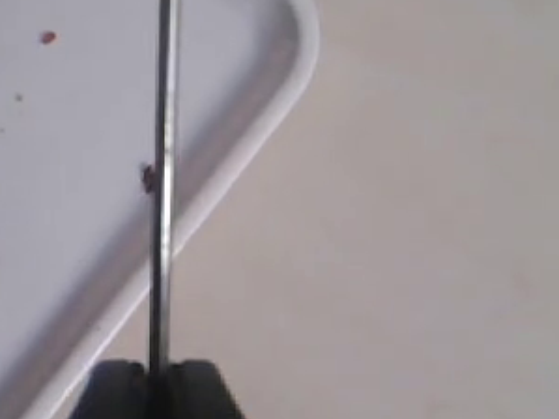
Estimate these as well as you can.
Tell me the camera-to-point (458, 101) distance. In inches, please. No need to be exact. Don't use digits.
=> eleven inches
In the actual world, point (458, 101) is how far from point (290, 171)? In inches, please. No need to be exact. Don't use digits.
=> two inches
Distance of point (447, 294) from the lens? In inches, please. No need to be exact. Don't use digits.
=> eleven inches
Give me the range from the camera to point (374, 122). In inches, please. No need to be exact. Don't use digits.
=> eleven inches
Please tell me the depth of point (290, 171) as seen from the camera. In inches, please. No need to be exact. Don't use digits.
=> eleven inches
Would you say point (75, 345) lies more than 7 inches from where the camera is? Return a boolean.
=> true
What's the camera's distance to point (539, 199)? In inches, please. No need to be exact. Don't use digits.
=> eleven inches
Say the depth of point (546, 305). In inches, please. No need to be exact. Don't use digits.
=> eleven inches
